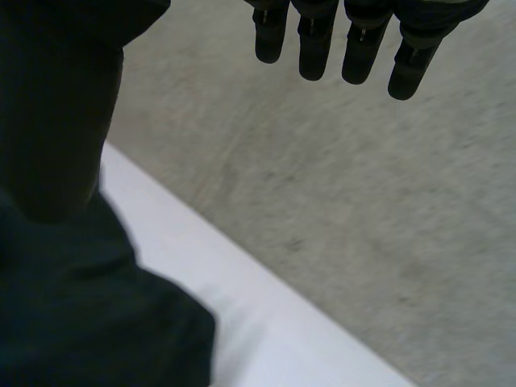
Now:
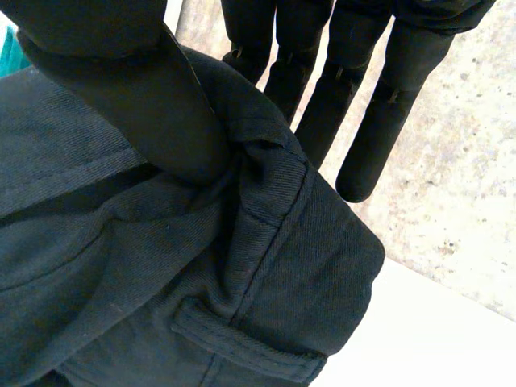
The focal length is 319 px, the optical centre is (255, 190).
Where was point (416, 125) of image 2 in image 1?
[289, 120]
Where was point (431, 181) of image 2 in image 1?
[292, 178]
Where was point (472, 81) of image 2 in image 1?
[343, 89]
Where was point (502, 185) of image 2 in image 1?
[348, 193]
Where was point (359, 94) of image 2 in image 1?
[245, 77]
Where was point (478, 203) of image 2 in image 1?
[326, 206]
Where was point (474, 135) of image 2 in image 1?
[335, 141]
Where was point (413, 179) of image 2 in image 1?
[276, 172]
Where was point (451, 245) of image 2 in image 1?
[296, 243]
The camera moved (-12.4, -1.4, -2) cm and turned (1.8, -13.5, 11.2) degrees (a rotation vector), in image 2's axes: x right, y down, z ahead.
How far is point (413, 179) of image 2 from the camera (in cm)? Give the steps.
Match in image 1: (276, 172)
Lens distortion: small
Corrected for the turn = (276, 172) rotated by (-1.8, 13.5, -11.2) degrees = (350, 170)
Parallax in x = 350 - 413 = -63 px
Pixels from centre = 350 - 255 = 95 px
Depth = (focal length * move right - pixels from centre * move ahead) / parallax = (319 * (-12.4) - 95 * (-2)) / (-63) = (-3955.6 - (-190)) / (-63) = -3765.6 / (-63) = 59.8 cm
